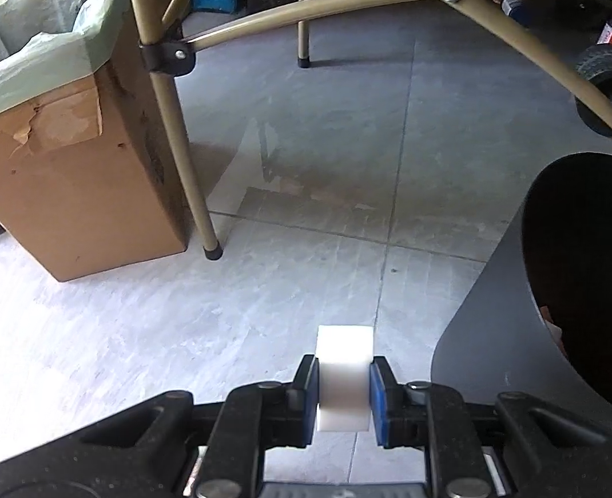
**Question:** In terms of distance from the camera, does the spot at pixel column 389, row 441 exceed the spot at pixel column 72, row 406?
[a] Yes [b] No
**Answer:** b

**Question:** At what distance from the camera does the spot at pixel column 405, row 143 appear?
[a] 291.9 cm [b] 138.5 cm [c] 65.7 cm [d] 31.2 cm
**Answer:** c

**Question:** Tell me the distance from the camera to the spot at pixel column 410, row 411.
[a] 1.9 cm [b] 5.4 cm [c] 3.2 cm [d] 9.2 cm
**Answer:** d

**Question:** How do the spot at pixel column 520, row 327 and the spot at pixel column 30, row 375 compare, which is closer to the camera?
[a] the spot at pixel column 30, row 375 [b] the spot at pixel column 520, row 327
**Answer:** b

**Question:** Does the gap between the lens and the spot at pixel column 340, row 27 exceed 160 cm?
[a] Yes [b] No
**Answer:** b

